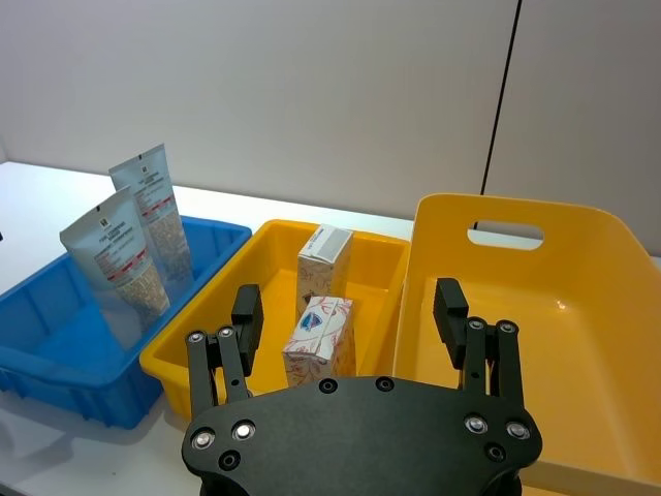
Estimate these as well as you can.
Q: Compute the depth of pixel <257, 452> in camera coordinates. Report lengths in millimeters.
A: Estimated at 106 mm.
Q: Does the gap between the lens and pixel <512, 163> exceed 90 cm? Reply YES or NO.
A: NO
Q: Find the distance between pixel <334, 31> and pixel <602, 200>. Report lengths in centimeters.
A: It comes to 40.6 cm.
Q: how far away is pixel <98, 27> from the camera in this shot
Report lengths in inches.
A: Maybe 23.7 in.
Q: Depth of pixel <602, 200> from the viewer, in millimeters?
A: Roughly 523 mm from the viewpoint.
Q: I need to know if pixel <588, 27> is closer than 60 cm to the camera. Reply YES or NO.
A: YES
